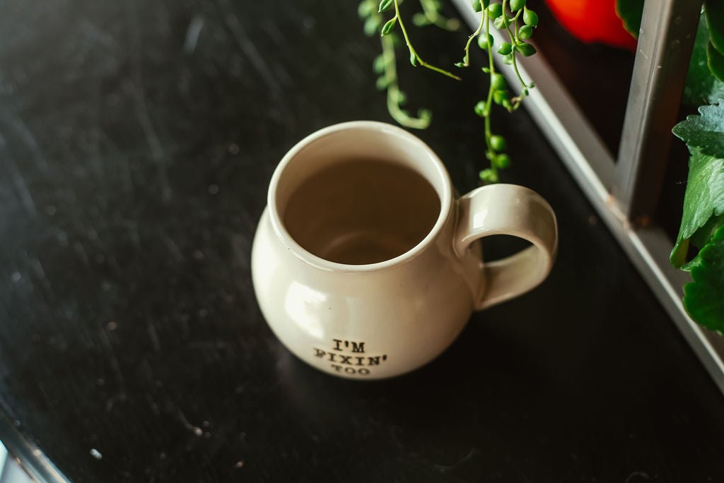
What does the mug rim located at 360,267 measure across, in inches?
3.0
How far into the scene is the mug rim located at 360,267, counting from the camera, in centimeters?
51.5
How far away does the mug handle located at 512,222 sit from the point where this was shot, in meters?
0.519
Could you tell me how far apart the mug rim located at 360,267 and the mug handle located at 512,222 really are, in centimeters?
6.5
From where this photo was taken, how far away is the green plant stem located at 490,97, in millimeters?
574
